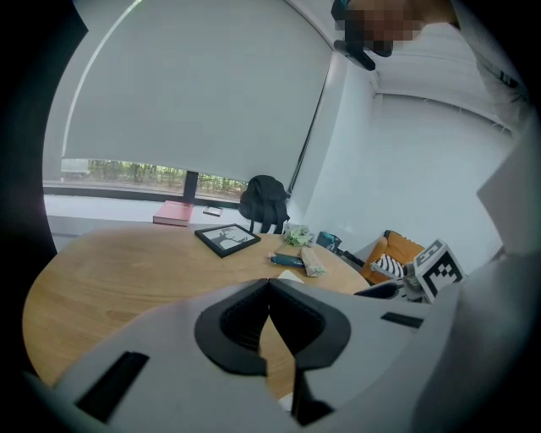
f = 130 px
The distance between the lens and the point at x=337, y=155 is 1.09 meters.
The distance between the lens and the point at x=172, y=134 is 0.52 meters.
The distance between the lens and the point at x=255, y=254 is 0.41 meters.
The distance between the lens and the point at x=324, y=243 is 1.46 meters.
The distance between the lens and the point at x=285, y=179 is 1.16 meters.
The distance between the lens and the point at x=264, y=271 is 0.35 meters.
